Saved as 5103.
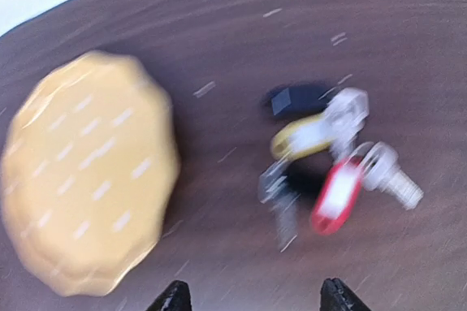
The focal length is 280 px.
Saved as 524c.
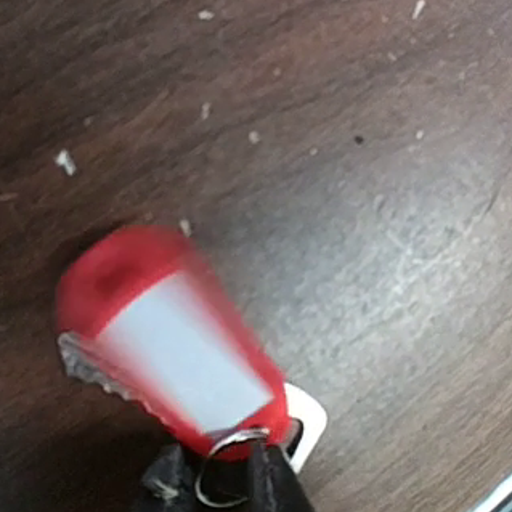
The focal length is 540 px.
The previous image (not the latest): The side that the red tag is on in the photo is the right.
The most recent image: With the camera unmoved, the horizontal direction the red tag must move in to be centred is right.
